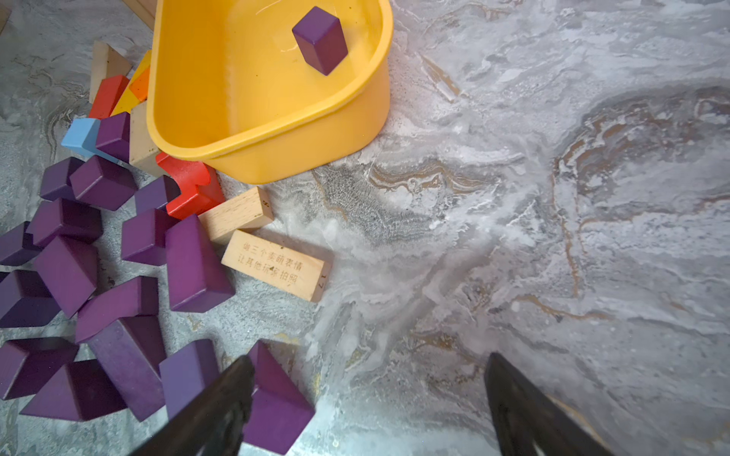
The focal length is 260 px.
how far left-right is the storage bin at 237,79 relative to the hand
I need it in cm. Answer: Left by 12.6 cm
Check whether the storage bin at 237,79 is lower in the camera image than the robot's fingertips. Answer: No
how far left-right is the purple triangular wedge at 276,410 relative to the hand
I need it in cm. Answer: Left by 5.0 cm
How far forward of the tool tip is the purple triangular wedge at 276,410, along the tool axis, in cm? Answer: 2.1 cm
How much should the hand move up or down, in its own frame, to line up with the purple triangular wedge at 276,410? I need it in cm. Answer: Down by 6.2 cm
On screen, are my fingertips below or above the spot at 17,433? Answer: Above
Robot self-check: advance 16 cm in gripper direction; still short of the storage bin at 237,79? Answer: Yes
